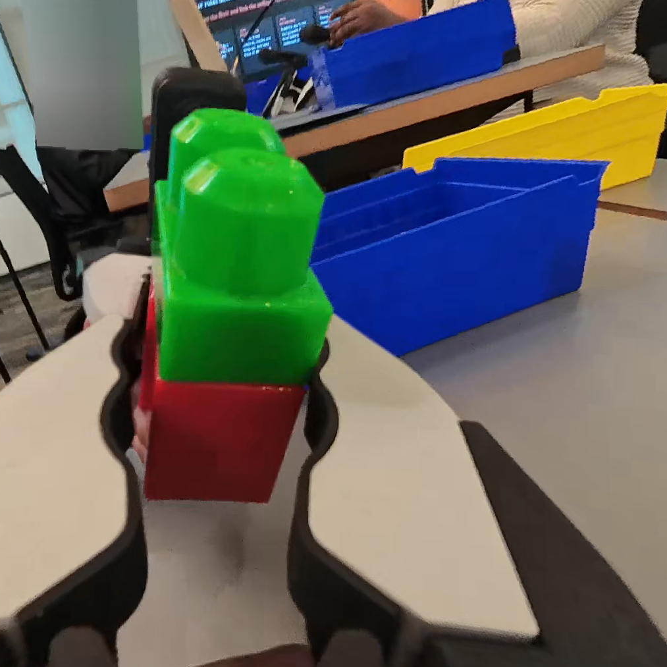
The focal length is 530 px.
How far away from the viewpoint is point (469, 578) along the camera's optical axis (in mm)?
70

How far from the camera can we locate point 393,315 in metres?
0.428

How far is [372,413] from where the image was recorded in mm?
96

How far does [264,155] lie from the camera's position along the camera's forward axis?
0.099 meters

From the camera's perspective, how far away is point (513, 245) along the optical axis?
45.1 centimetres

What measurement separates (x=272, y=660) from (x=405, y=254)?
11.05 inches

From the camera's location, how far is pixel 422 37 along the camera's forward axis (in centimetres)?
89.4

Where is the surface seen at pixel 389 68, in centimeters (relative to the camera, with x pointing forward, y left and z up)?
(90.5, -7.4, 41.9)

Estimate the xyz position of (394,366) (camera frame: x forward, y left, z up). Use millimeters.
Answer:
(111, -10, -7)

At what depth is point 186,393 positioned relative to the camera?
10.5cm

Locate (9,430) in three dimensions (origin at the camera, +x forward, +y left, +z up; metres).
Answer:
(0.079, 0.054, -0.016)

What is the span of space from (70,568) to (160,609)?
0.229 m

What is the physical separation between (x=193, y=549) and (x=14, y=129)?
536.6 cm

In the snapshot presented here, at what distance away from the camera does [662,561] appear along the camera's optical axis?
258 mm

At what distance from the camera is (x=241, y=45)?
10.530 ft
